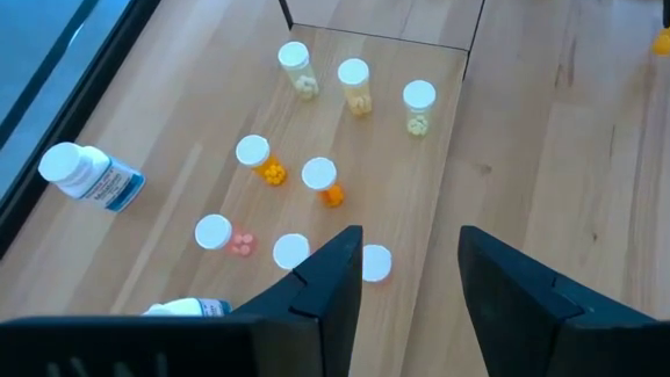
[request] Check which of the white bottle near (94,179) and the white cap near (213,232) is farther from the camera.
[reply] The white bottle.
[request] Does the white bottle near (94,179) have a width larger than 8 cm?
[reply] No.
[request] How wide must the gripper open to fit around the white cap near (213,232)?
[reply] 2.8 cm.
